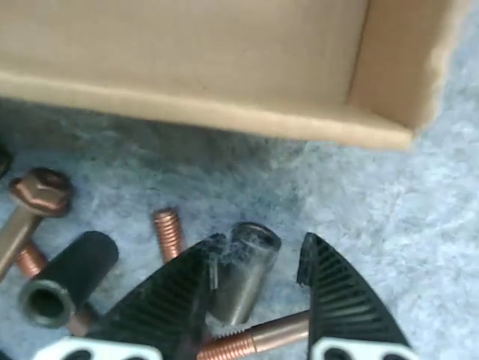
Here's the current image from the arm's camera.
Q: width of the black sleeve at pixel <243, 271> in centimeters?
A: roughly 1.7 centimeters
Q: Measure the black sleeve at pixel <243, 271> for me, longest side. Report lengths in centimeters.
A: roughly 3.7 centimeters
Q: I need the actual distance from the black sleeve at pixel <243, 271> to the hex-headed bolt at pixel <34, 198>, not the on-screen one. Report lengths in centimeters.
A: roughly 7.3 centimeters
